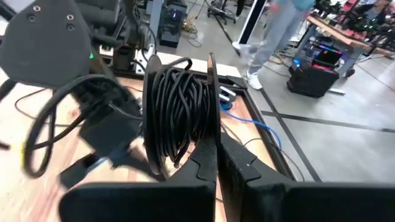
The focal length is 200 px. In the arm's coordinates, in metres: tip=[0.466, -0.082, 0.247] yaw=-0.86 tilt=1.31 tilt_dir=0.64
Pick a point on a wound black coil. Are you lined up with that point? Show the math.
Wound black coil: at (179, 117)
Where the gripper would land if lowered straight down: (216, 143)
Error right in the picture ≈ -0.022 m
Error up in the picture ≈ 0.011 m
Picture right, in the arm's axes = (cos(yaw), sin(yaw)) = (cos(-0.86), sin(-0.86)) = (0.652, -0.758)
Picture up, in the arm's axes = (-sin(yaw), cos(yaw)) = (0.758, 0.652)
Move = error right × picture right + error up × picture up = -0.022 × (0.652, -0.758) + 0.011 × (0.758, 0.652) = (-0.006, 0.024) m
Target = tip + move = (0.466, -0.082) + (-0.006, 0.024) = (0.460, -0.058) m
Distance to move = √((-0.006)² + 0.024²) = 0.025 m
Lined up (within 0.02 m)? 0.025 ≥ 0.02, so no
